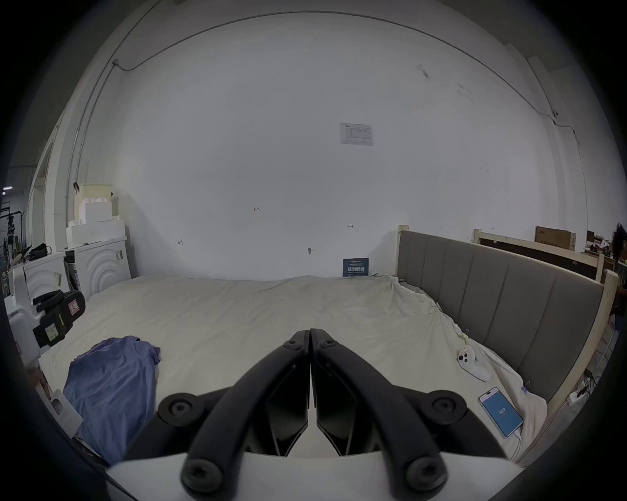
Which is more close to camera, the surface at (172, 363) or the surface at (217, 231)?
the surface at (172, 363)
From where this photo was taken, how far away is the surface at (464, 184)? Roughly is fine.
113 centimetres
From where the camera is, is the surface at (296, 196) the more distant one compared to the surface at (165, 310)? Write 1 for yes and 0 for no.
1
How far into the scene is the surface at (255, 179), counting from the camera? Roughly is fine.
111 centimetres
Depth estimate for the surface at (243, 102), please. Roughly is fine.
100 centimetres
